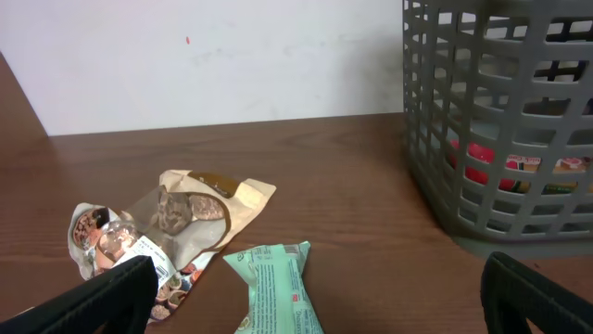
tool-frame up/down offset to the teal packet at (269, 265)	down by 0.111 metres
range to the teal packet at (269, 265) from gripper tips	0.164 metres
